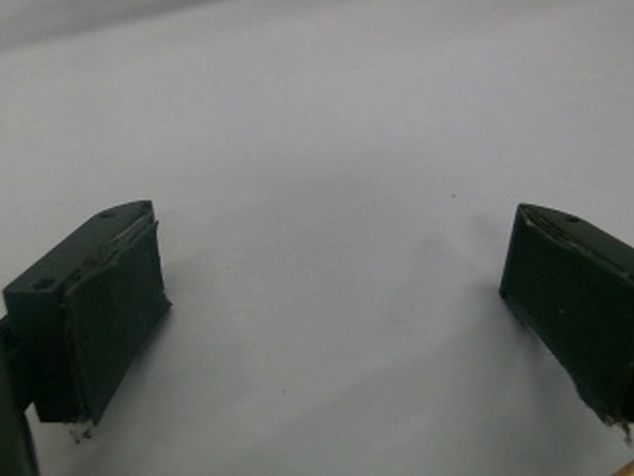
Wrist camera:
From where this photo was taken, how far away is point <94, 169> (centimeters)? 12.3cm
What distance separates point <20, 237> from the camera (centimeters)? 11.0cm
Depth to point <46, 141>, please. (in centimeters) 12.8cm
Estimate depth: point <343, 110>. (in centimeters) 14.2cm
